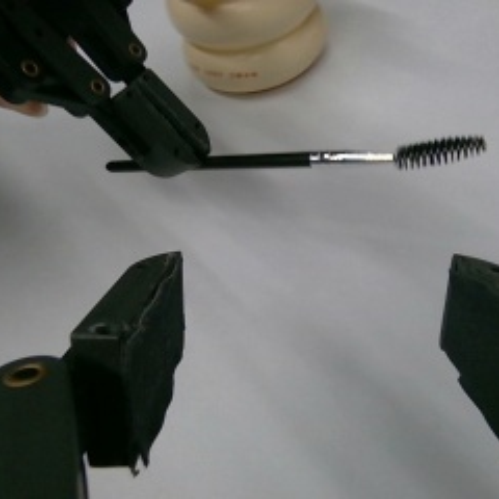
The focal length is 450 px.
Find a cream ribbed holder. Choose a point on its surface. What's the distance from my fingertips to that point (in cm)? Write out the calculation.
Where the fingertips would meet: pixel (305, 275), depth ≈ 11.2 cm
Cream ribbed holder: pixel (252, 38), depth ≈ 27.5 cm
Forward = object depth − fingertip depth = 27.5 − 11.2 = 16.3 cm
Right of the fingertips ≈ -1.9 cm
Down from the fingertips ≈ -13.5 cm
Straight-line distance = √(forward² + right² + down²) = √(16.3² + (-1.9)² + (-13.5)²) = 21.2 cm
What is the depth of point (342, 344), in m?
0.200
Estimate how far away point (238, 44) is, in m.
0.278
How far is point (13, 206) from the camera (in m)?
0.300
